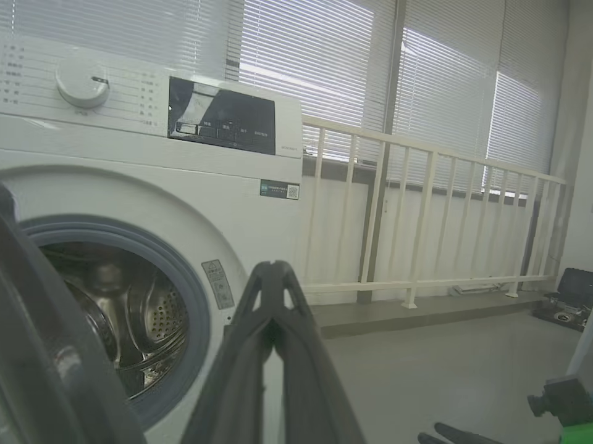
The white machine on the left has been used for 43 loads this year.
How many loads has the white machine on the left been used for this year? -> 43 loads
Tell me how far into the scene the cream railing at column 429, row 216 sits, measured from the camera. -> 1.9 m.
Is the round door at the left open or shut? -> The round door is open.
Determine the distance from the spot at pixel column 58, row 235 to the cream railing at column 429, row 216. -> Looks like 1.9 m.
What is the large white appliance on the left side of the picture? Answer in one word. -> Washer
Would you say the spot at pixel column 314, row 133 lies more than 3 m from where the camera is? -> No.
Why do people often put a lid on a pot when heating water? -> A lid keeps the heat in, so the water boils sooner.
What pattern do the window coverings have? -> Thin horizontal slats
